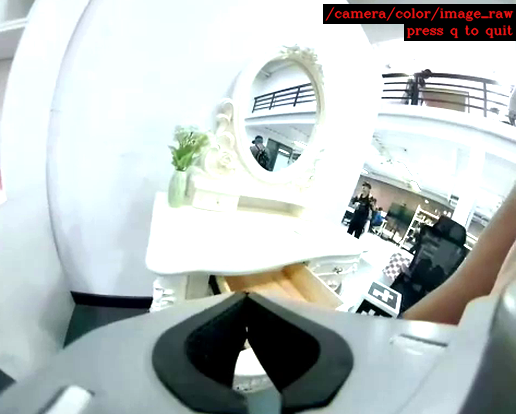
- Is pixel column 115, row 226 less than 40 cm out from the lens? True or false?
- false
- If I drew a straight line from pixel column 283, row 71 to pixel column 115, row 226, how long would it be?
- 109.5 cm
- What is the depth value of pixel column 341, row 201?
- 129.9 cm
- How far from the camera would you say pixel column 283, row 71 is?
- 68.9 cm
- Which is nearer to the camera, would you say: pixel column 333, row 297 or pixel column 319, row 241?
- pixel column 333, row 297
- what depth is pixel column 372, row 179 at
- 513.5 cm
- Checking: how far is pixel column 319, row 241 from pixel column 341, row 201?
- 80.7 cm
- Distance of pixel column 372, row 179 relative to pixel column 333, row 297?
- 612.0 cm
